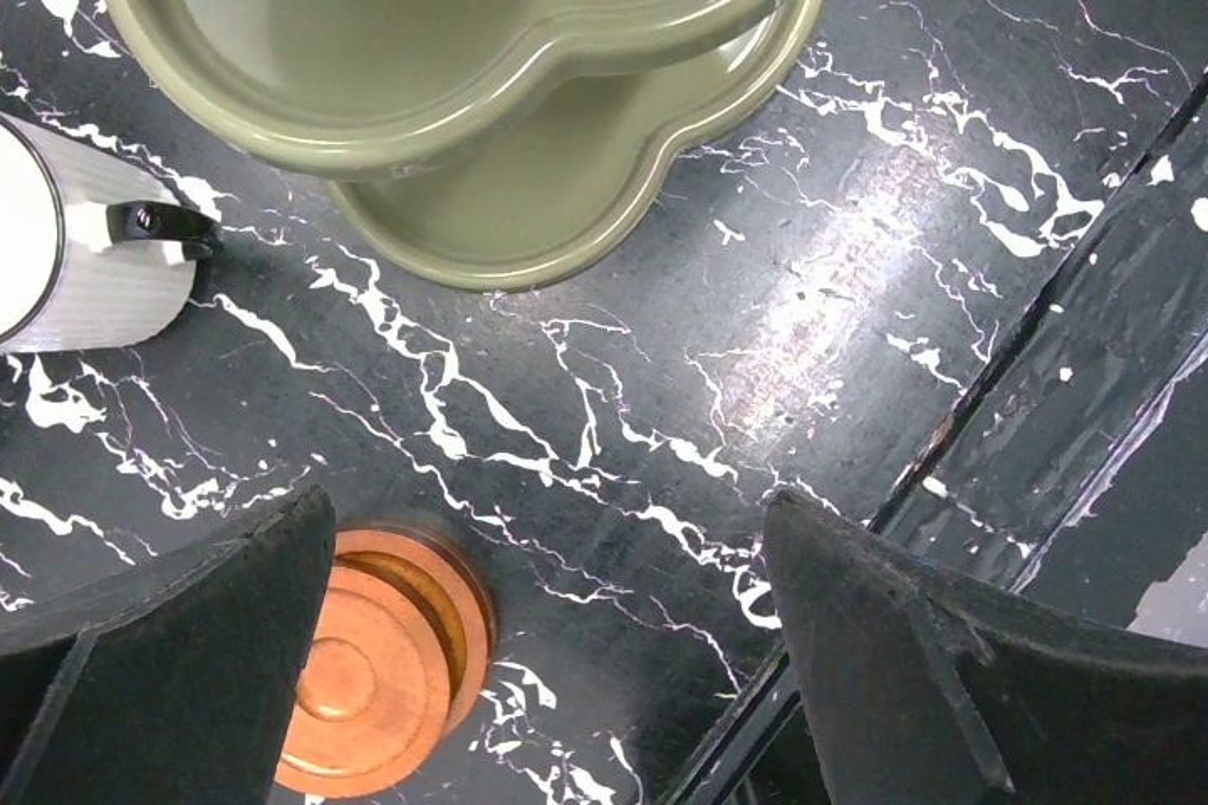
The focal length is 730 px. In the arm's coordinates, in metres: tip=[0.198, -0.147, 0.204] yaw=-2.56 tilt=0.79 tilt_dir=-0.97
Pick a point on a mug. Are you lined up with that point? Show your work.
Mug: at (34, 244)
Going straight down, the gripper lands at: (562, 410)
Gap right in the picture: about -0.180 m
Gap up in the picture: about 0.066 m
Picture right, in the arm's axes = (cos(yaw), sin(yaw)) = (cos(-2.56), sin(-2.56)) = (-0.836, -0.549)
Picture up, in the arm's axes = (-sin(yaw), cos(yaw)) = (0.549, -0.836)
Move = gap right * picture right + gap up * picture up = -0.180 * (-0.836, -0.549) + 0.066 * (0.549, -0.836) = (0.187, 0.044) m
Goal = tip + move = (0.198, -0.147) + (0.187, 0.044) = (0.385, -0.103) m
Length of the move = sqrt(0.187^2 + 0.044^2) = 0.192 m
Lined up (within 0.02 m)? 0.192 >= 0.02, so no
